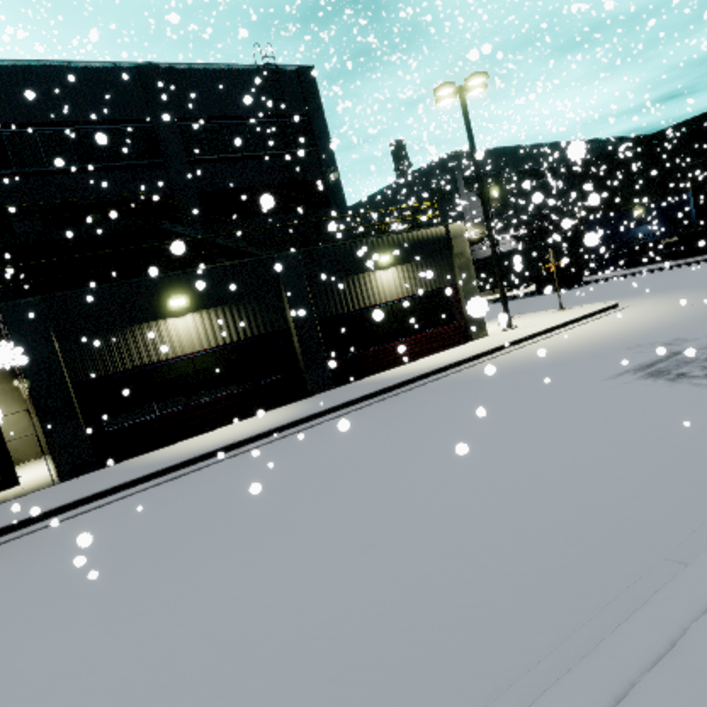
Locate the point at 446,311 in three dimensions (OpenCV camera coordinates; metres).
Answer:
(3.86, -1.67, 22.78)

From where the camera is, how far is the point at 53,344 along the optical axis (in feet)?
48.6

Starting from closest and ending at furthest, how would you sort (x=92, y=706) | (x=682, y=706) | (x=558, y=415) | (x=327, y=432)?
(x=682, y=706) → (x=92, y=706) → (x=558, y=415) → (x=327, y=432)

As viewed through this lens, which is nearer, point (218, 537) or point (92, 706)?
point (92, 706)

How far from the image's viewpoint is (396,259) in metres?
21.4

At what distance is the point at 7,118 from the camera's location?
21807mm

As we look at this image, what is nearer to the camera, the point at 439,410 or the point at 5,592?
the point at 5,592

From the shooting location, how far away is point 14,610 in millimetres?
7382

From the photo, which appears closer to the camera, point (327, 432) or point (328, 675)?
point (328, 675)

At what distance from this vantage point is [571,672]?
11.2 feet

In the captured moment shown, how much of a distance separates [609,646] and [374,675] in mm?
1817

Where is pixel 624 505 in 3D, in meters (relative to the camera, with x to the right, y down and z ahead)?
(3.08, 1.74, 6.06)

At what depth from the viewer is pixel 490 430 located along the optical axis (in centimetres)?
1027

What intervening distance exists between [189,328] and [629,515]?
14.0 meters

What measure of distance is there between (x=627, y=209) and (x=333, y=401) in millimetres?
48103

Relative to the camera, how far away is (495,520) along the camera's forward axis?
6.48m

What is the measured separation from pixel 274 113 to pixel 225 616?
26733 millimetres

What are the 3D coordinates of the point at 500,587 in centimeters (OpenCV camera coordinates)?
(141, 224, 506)

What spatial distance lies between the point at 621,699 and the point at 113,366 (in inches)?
604

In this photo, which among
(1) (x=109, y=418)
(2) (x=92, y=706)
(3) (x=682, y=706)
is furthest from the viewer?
(1) (x=109, y=418)

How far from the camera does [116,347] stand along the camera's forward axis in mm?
15838

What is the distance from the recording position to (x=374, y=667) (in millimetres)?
4358

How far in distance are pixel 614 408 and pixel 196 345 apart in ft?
39.9
